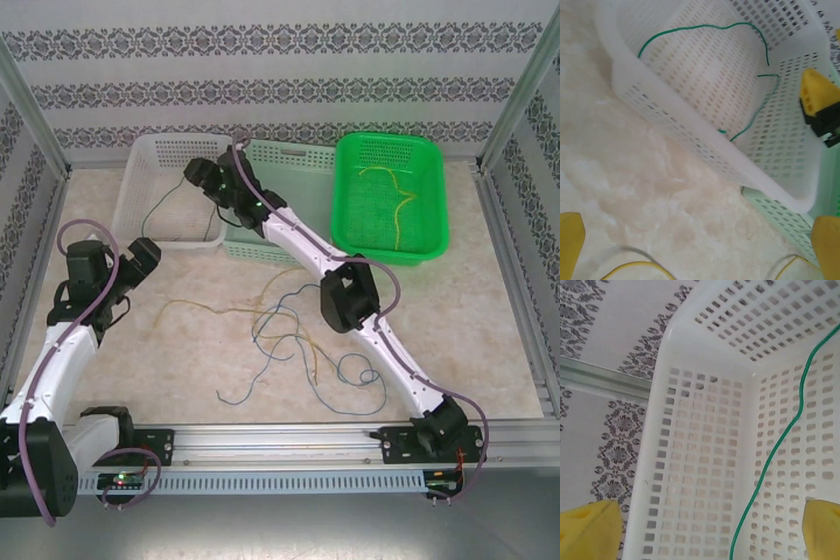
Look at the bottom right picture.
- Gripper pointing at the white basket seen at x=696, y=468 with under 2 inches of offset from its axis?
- No.
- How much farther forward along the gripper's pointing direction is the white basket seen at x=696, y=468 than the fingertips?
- About 15.5 centimetres.
